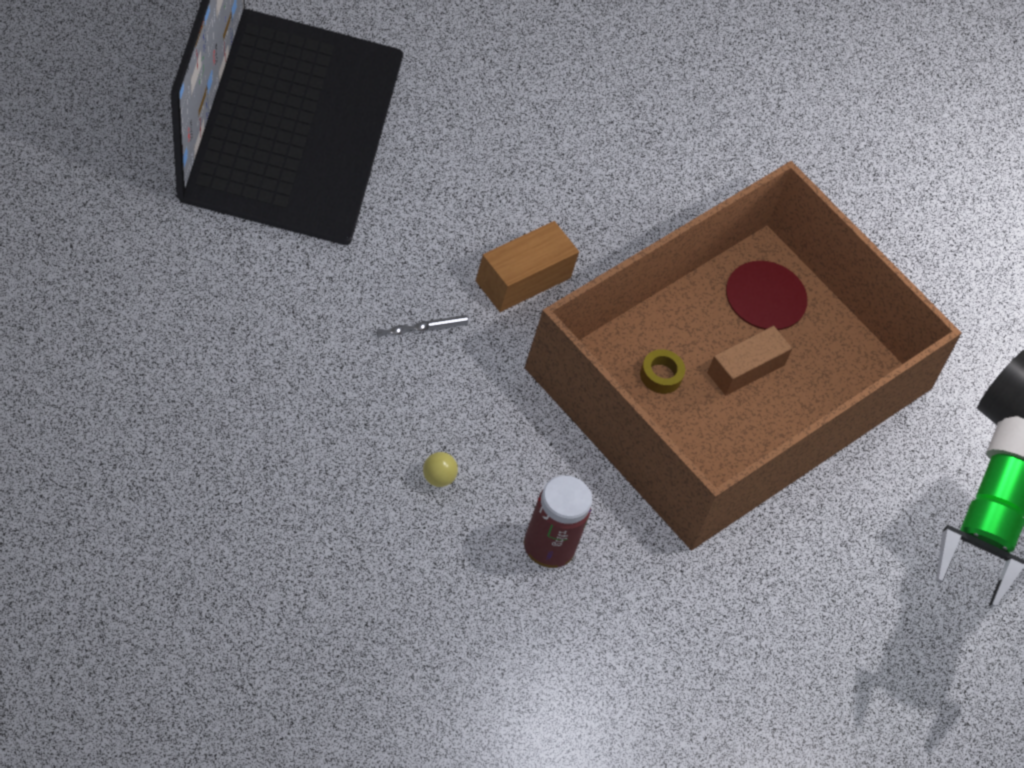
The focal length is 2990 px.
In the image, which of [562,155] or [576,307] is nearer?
[576,307]

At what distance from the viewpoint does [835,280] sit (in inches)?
142.75

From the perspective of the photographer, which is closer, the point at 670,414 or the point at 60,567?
the point at 60,567

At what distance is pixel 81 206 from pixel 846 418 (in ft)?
3.05

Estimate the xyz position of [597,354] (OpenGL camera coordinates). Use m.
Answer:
(0.101, 0.035, -3.529)

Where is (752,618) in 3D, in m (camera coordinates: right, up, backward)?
(0.271, -0.265, -3.368)

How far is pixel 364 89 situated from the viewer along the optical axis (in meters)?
3.68

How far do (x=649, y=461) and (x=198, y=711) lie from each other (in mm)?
590

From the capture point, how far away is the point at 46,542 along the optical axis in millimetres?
3263

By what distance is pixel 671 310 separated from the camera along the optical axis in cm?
358.4

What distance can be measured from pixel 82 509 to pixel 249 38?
706 mm

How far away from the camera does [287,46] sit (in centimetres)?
369.3

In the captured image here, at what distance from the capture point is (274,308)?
3.49m

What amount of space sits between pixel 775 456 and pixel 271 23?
2.865ft

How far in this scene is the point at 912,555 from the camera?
3.45 metres

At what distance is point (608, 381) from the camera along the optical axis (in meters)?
3.37

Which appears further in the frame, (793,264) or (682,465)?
(793,264)

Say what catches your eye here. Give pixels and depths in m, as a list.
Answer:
- block (527, 266): 3.518 m
